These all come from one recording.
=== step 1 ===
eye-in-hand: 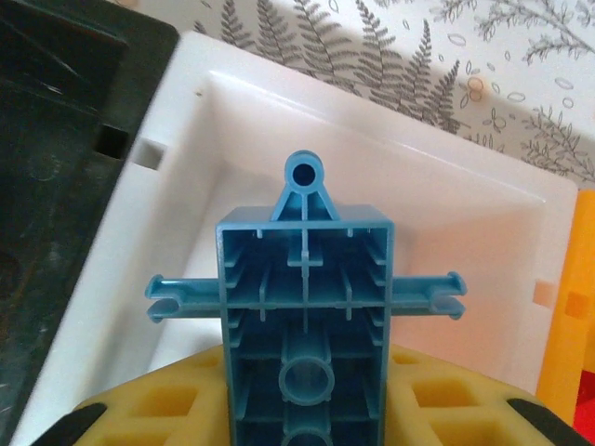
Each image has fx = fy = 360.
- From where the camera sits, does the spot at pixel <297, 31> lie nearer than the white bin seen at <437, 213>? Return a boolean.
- False
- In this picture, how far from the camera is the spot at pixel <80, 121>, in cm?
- Roughly 15.9 centimeters.
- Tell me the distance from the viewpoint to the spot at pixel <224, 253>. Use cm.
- About 6.4 centimeters from the camera.
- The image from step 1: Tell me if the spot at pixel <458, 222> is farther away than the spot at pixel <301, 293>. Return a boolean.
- True
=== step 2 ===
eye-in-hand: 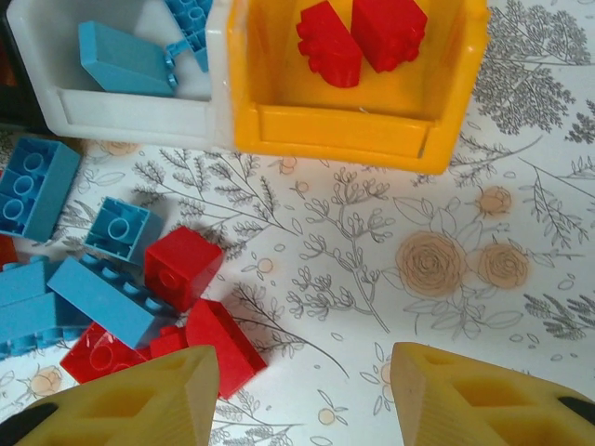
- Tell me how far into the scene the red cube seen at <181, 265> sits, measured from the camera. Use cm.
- Its depth is about 19.6 centimeters.
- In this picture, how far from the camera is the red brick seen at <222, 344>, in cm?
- The red brick seen at <222, 344> sits about 17.8 centimeters away.
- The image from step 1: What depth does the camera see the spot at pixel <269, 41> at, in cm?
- About 18.0 centimeters.
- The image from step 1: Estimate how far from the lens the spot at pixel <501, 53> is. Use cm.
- About 19.9 centimeters.
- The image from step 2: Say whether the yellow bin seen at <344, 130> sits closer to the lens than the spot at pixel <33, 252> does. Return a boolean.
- True
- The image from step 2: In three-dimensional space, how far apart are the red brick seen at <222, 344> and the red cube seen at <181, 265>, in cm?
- It's about 4.9 centimeters.
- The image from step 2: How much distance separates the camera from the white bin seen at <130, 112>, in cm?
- 21.1 centimeters or so.
